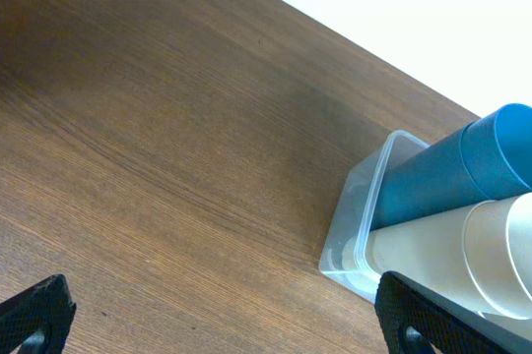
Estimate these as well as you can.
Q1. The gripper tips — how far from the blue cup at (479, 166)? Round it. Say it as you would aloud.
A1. twenty-eight centimetres

